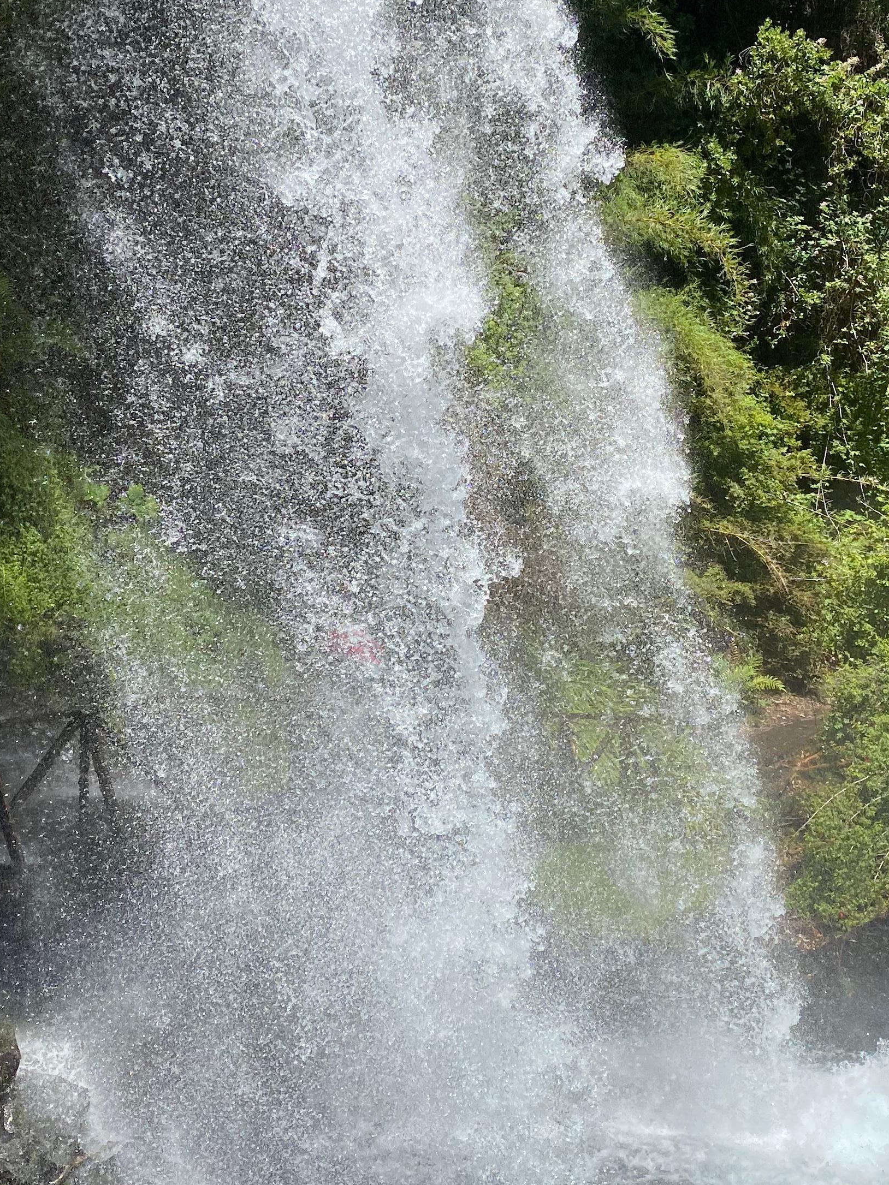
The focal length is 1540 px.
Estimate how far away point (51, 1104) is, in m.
6.750
